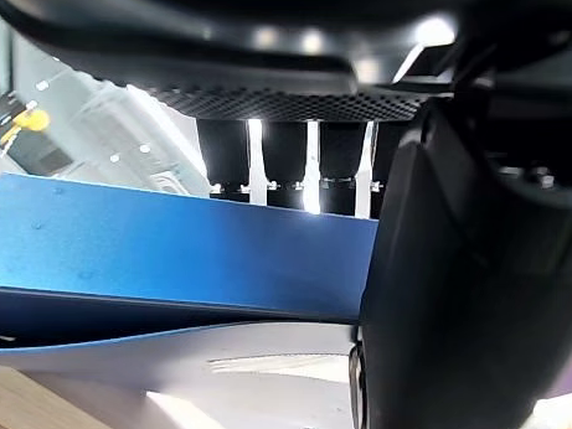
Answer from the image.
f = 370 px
Depth-wise, the point at [360, 253] or the point at [258, 398]: which comes first? Answer: the point at [360, 253]
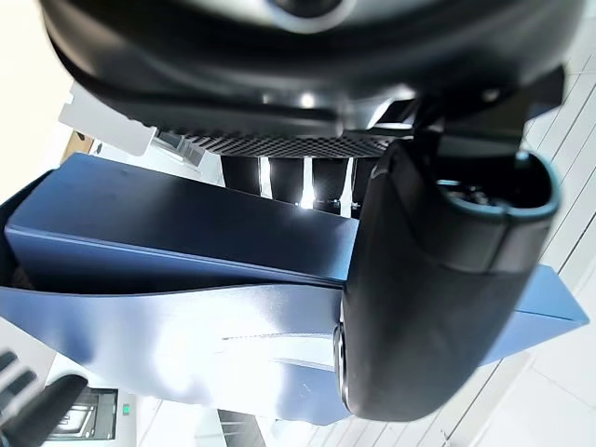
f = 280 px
Depth-wise, the point at [361, 260] or the point at [133, 322]: which comes first? Answer: the point at [361, 260]
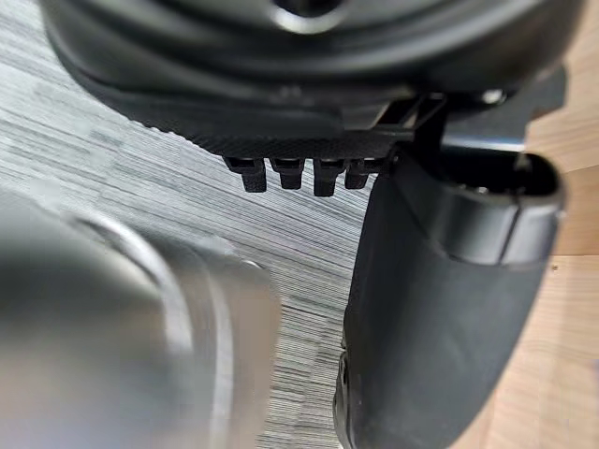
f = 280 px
Depth-wise, the point at [477, 86] or the point at [549, 152]: which comes first? Answer: the point at [477, 86]
